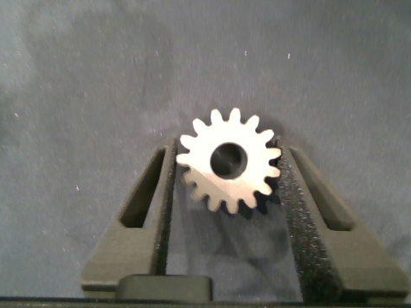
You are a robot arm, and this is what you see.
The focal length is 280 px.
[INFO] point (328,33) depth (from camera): 5 in
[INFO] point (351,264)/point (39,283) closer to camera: point (351,264)
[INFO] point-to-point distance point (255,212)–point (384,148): 3 in
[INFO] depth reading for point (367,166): 5 in
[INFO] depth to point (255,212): 5 in
